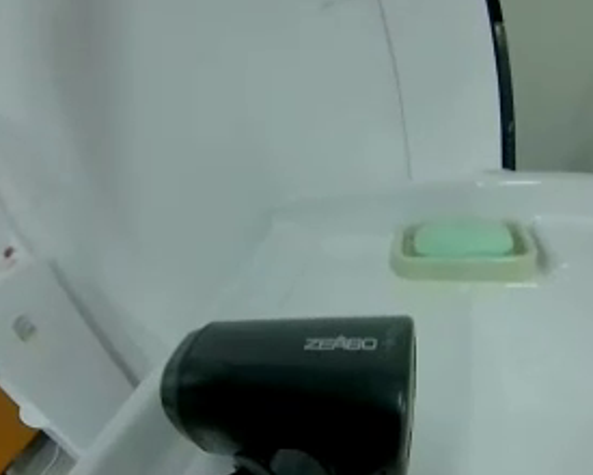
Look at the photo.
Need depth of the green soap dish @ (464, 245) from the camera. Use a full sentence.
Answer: The green soap dish @ (464, 245) is at a depth of 27.0 centimeters.
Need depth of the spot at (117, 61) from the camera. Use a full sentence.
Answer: The spot at (117, 61) is at a depth of 43.5 centimeters.
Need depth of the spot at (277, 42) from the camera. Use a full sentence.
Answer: The spot at (277, 42) is at a depth of 35.8 centimeters.
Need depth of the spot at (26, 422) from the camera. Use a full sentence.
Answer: The spot at (26, 422) is at a depth of 65.9 centimeters.
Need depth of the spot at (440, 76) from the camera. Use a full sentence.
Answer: The spot at (440, 76) is at a depth of 31.1 centimeters.
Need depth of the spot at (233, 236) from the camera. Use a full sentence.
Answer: The spot at (233, 236) is at a depth of 50.0 centimeters.
